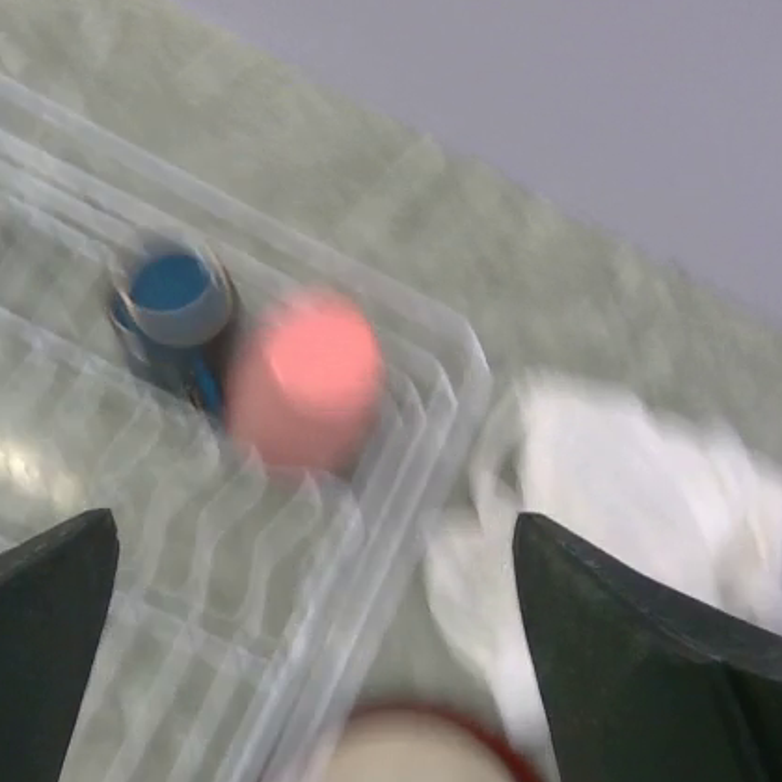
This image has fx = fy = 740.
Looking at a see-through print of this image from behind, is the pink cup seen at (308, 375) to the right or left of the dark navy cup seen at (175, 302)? left
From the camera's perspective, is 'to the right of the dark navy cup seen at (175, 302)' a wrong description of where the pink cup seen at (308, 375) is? no
